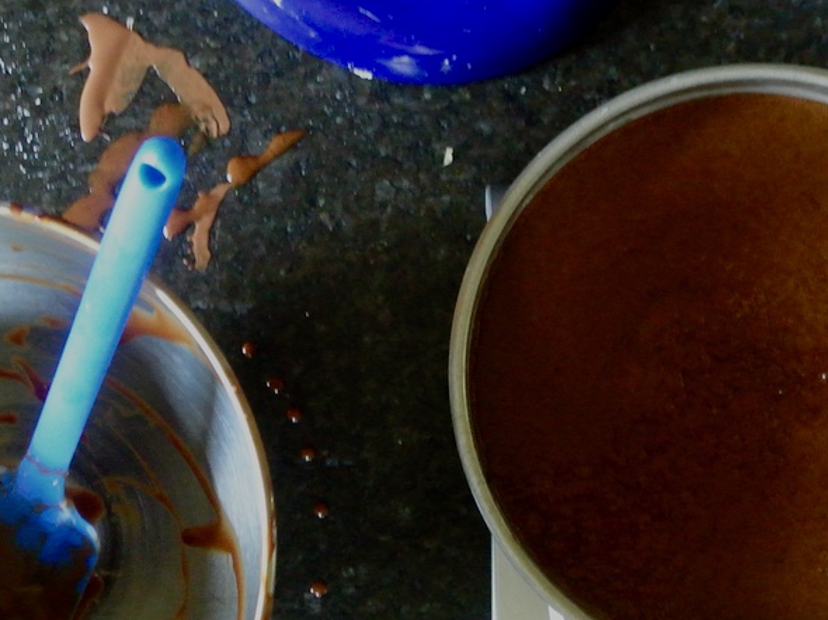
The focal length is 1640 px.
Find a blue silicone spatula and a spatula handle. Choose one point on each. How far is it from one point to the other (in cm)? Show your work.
Blue silicone spatula: pixel (30, 511), depth ≈ 61.7 cm
Spatula handle: pixel (101, 312), depth ≈ 51.8 cm
Offset across the image ≈ 9.1 cm
Depth offset = 61.7 - 51.8 = 9.9 cm
Total distance = √(offset across the image² + depth offset²) = √(9.1² + 9.9²) = 13.4 cm
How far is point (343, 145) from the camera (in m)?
0.692
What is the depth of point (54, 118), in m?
0.695
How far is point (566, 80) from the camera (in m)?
0.695
